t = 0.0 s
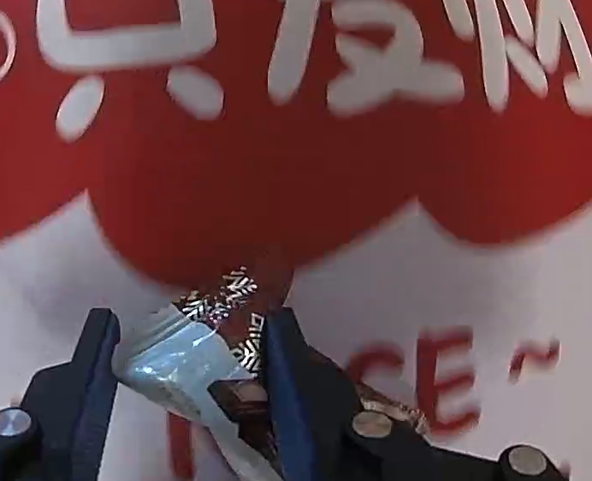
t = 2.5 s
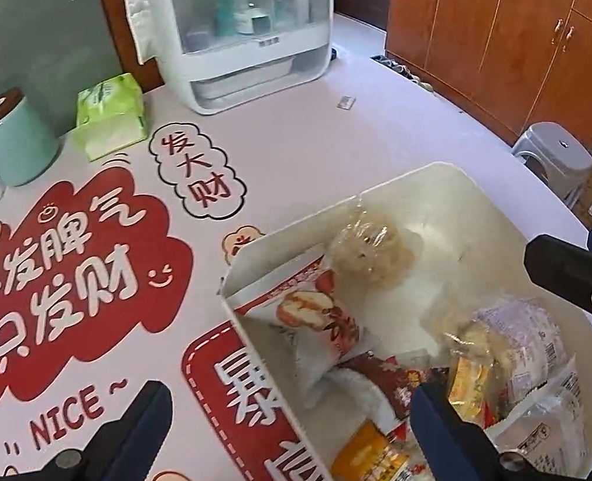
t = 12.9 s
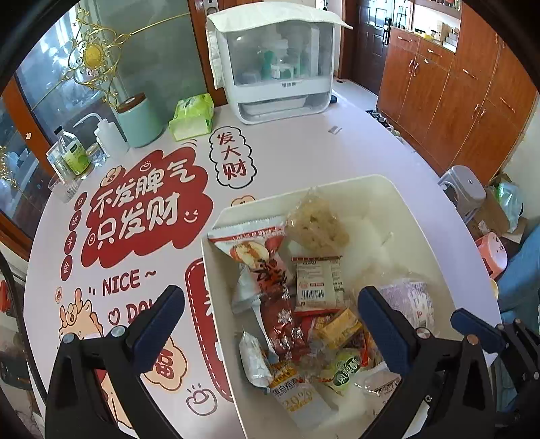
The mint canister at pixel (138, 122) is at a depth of 40.7 centimetres.
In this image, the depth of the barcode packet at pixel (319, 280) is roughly 24.4 centimetres.
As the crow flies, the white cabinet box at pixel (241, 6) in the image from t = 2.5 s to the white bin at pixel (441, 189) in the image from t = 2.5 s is 35.3 centimetres.
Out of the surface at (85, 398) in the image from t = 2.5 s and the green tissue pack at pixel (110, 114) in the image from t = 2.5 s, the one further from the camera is the green tissue pack at pixel (110, 114) in the image from t = 2.5 s.
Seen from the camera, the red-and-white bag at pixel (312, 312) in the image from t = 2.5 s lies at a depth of 25.0 centimetres.
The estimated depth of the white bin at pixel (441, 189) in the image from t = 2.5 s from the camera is 33.3 centimetres.
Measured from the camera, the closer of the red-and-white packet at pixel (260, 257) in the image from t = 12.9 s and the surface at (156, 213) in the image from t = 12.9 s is the red-and-white packet at pixel (260, 257) in the image from t = 12.9 s.
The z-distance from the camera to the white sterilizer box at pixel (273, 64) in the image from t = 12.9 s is 34.6 centimetres.
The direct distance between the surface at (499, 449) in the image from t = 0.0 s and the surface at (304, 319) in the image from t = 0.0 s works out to 7.8 centimetres.
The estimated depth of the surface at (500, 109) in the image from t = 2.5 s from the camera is 158.6 centimetres.
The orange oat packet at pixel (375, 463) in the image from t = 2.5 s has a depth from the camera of 22.3 centimetres.
